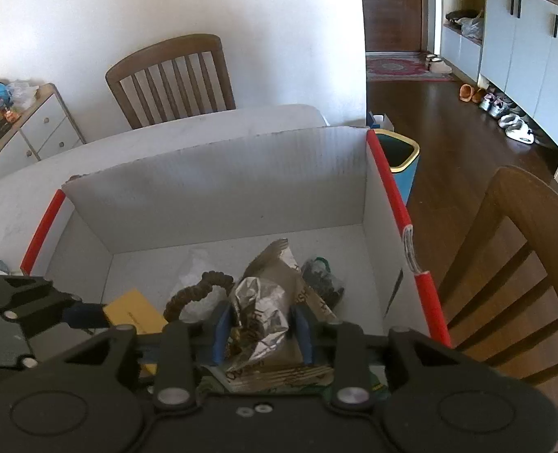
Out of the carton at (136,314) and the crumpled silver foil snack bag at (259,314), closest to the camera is the crumpled silver foil snack bag.
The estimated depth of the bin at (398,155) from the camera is one hundred seven centimetres.
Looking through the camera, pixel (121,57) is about ninety-three centimetres away.
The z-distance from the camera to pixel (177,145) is forty-three centimetres.
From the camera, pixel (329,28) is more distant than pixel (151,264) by sixty-four centimetres.
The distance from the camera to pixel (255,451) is four centimetres.
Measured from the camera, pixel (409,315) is fifteen centimetres away.
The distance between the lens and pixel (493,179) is thirty-two centimetres.
